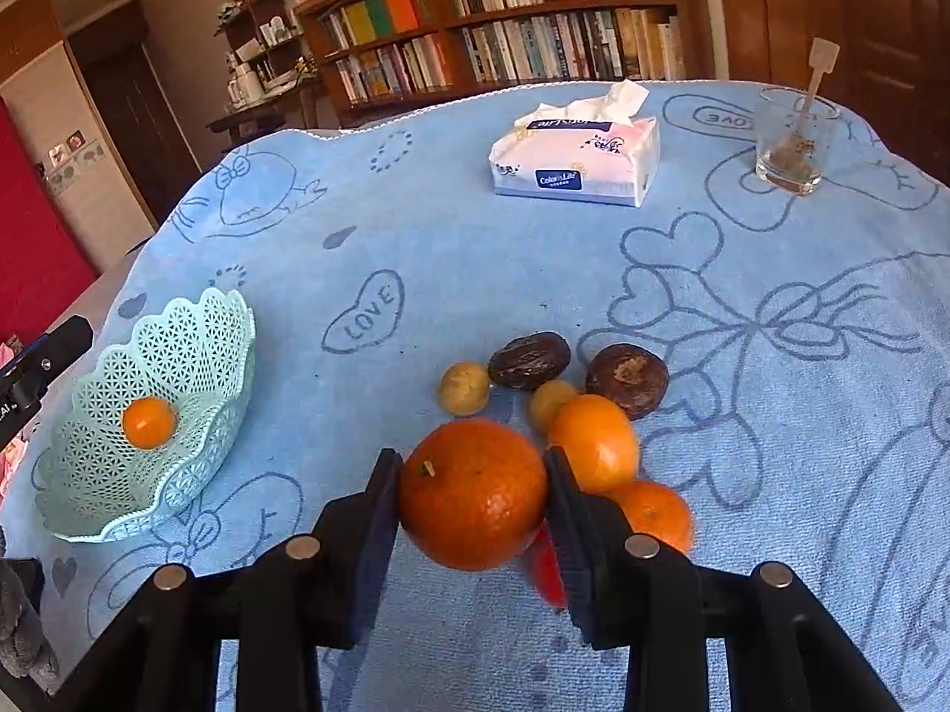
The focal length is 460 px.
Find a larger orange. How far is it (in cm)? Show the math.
Position in the image: (474, 482)
Opposite edges: (399, 494), (546, 494)
Apparent size = 546 - 399 = 147 px
Real size: about 3.5 cm
Distance from the camera = focal length * real size / apparent size = 460 * 3.5 / 147 = 11.0 cm
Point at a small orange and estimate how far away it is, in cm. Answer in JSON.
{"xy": [148, 422], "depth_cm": 26.0}
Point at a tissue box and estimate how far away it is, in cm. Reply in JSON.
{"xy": [577, 160], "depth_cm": 31.9}
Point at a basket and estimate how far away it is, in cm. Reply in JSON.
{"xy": [189, 354], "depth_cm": 31.8}
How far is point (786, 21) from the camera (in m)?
0.777
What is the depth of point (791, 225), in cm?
26.5
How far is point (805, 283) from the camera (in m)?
0.230
